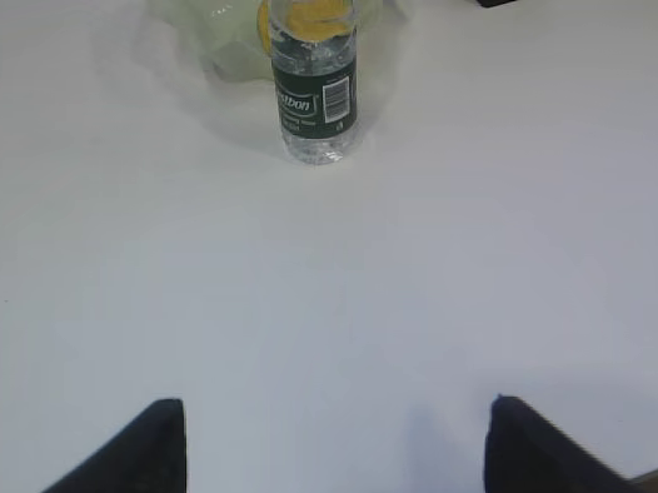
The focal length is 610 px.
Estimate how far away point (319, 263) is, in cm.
41.9
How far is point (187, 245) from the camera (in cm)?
43.7
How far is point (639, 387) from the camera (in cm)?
35.1
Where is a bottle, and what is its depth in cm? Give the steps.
Location: (313, 31)
Endpoints: (275, 82), (354, 81)
Span in the image = √((354 - 275)² + (82 - 81)²) = 79 px
True span ≈ 5.5 cm
Depth = focal length × true span / span in the image = 610 × 5.5 / 79 = 42.5 cm
